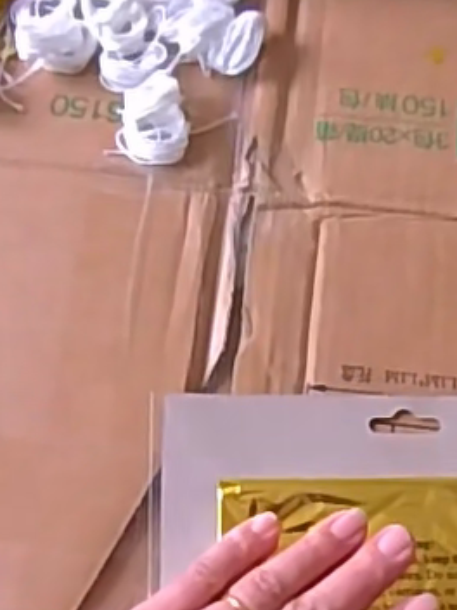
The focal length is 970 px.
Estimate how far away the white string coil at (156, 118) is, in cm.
42.8
